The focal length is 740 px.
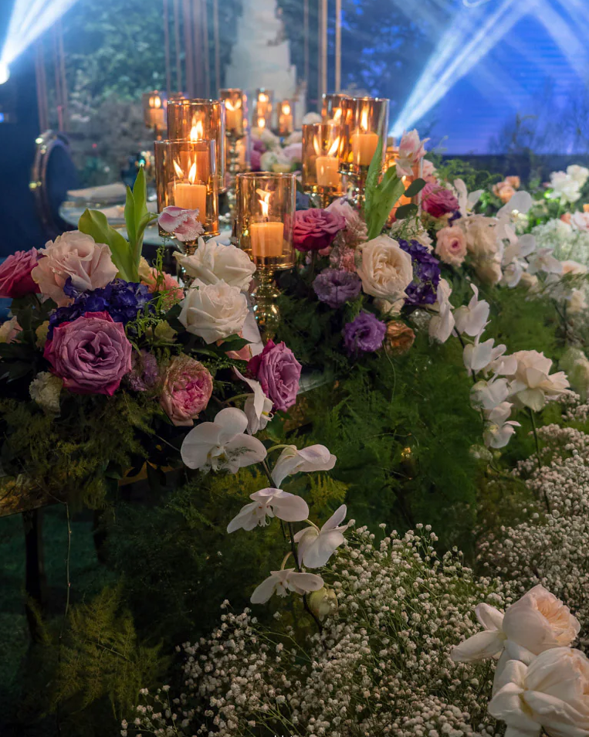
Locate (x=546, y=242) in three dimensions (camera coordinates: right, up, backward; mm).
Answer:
(900, 451, -2627)

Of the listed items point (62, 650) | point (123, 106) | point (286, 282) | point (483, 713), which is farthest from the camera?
point (123, 106)

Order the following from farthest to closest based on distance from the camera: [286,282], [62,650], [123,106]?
1. [123,106]
2. [286,282]
3. [62,650]

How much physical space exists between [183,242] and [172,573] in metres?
0.52

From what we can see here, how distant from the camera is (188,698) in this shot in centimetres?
100

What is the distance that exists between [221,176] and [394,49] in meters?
5.66

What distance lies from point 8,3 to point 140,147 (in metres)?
1.38

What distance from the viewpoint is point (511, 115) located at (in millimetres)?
6260

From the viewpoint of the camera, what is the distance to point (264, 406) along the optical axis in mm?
1012

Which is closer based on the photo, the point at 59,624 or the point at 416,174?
the point at 59,624

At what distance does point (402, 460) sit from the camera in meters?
1.33

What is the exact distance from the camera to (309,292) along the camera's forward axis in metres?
1.41

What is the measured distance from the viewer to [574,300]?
1960mm

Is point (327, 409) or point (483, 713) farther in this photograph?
point (327, 409)

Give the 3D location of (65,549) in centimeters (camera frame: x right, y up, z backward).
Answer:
(-71, -56, -230)

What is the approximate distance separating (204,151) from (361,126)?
0.52 metres

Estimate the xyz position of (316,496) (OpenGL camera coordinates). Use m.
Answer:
(0.03, -0.20, -1.13)

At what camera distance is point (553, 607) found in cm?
76

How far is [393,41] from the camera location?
21.5 feet

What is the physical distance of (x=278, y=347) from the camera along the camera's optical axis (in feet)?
3.47

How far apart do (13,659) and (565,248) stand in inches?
83.8

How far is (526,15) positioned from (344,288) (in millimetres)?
5763
